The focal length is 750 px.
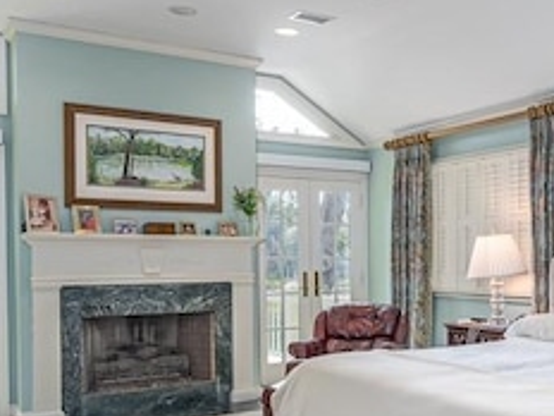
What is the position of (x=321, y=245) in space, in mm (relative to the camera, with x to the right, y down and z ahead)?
(468, 382, 7515)

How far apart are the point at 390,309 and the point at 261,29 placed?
7.88 feet

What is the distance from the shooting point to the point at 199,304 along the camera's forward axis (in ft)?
20.6

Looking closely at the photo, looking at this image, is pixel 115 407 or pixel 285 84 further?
pixel 285 84

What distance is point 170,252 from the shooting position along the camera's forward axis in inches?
245

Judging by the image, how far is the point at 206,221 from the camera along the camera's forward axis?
6.51 metres

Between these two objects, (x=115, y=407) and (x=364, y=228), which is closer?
(x=115, y=407)

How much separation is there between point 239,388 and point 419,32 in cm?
328

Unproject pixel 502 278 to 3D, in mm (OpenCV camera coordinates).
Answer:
(1817, 566, 5778)

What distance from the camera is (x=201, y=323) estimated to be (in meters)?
6.47

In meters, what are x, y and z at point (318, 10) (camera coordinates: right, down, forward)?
(0.33, -1.39, 5.49)

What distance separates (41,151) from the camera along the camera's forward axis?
6.01m

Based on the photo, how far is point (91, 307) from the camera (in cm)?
595

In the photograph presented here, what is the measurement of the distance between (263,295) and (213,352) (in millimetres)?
931

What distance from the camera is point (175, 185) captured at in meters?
6.38

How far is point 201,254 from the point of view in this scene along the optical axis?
20.7 ft

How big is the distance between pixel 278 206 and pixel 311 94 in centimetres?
116

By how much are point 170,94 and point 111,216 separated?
111cm

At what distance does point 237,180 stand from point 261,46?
3.70ft

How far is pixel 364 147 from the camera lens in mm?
7760

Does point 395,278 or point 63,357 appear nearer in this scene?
point 63,357
